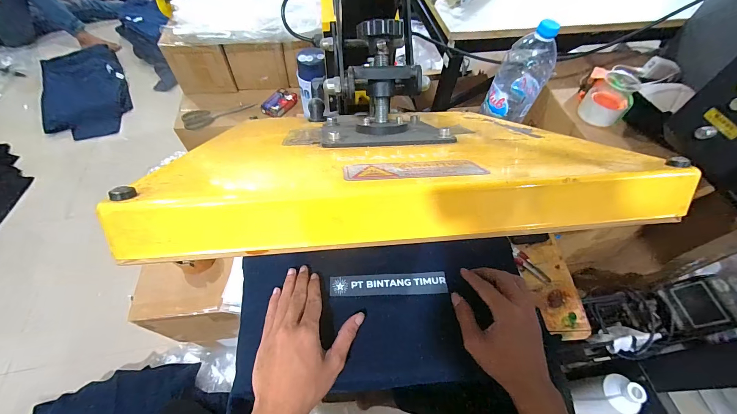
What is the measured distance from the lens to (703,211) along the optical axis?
806mm

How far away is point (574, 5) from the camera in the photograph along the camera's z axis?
817 millimetres

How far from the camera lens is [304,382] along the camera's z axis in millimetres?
337

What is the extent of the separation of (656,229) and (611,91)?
0.51m

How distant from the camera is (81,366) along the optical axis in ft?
6.04

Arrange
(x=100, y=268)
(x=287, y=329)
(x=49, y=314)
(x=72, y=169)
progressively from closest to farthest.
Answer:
(x=287, y=329) → (x=72, y=169) → (x=49, y=314) → (x=100, y=268)

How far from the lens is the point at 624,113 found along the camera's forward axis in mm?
673

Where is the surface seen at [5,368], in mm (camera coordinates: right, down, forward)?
(-1720, 765, 1481)

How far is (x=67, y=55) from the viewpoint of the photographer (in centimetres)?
161.6

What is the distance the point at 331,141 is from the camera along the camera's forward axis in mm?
299

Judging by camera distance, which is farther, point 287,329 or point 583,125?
point 583,125

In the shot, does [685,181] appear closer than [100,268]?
Yes

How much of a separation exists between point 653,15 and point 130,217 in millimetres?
1126

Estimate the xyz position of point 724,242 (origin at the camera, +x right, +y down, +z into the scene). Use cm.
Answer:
(90.4, 9.1, 79.3)

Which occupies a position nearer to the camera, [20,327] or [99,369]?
[20,327]

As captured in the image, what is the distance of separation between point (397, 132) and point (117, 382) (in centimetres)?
114.1

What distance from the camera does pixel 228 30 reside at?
29.01 inches

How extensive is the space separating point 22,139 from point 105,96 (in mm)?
377

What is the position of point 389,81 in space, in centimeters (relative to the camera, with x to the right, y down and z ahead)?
(2.2, -13.4, 33.4)

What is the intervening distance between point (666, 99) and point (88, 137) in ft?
7.12

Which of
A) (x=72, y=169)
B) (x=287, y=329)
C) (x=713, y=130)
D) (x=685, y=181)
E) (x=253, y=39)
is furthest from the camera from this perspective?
(x=72, y=169)

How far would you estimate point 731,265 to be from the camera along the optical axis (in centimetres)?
99.6

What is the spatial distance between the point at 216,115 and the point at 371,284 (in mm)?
671
